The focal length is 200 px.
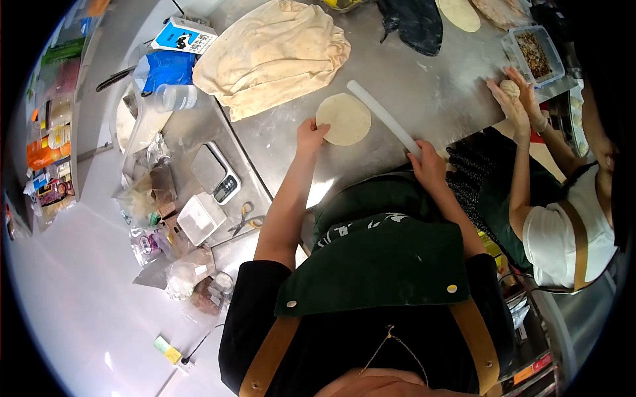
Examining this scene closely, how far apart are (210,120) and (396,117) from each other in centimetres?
56.4

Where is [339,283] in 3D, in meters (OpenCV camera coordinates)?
(0.027, 0.094, 0.218)

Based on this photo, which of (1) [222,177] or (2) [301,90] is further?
(1) [222,177]

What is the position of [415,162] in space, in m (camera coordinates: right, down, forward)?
(0.232, -0.090, 0.431)

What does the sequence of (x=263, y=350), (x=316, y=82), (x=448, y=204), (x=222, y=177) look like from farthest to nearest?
(x=222, y=177) → (x=316, y=82) → (x=448, y=204) → (x=263, y=350)

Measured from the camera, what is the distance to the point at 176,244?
723 mm

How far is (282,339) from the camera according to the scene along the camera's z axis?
0.184m

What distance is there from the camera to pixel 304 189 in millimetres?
423

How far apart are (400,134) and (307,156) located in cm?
22.4

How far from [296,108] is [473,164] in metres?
0.780

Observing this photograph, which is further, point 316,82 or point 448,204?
point 316,82

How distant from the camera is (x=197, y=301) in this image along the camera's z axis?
0.793m

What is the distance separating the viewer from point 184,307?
2.350 ft

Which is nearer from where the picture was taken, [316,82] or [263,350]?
[263,350]

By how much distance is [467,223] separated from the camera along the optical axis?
0.344 meters

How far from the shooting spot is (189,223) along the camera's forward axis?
74.9cm

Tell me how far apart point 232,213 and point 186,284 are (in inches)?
18.11

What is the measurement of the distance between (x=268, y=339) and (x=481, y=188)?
86.6cm

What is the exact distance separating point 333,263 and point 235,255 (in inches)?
26.17

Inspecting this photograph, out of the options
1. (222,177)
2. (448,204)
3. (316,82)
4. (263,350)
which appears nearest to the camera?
(263,350)

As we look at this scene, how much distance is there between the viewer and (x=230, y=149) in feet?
1.969

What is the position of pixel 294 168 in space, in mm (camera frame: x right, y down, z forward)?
(-45, -66, 418)

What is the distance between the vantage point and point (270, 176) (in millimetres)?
603
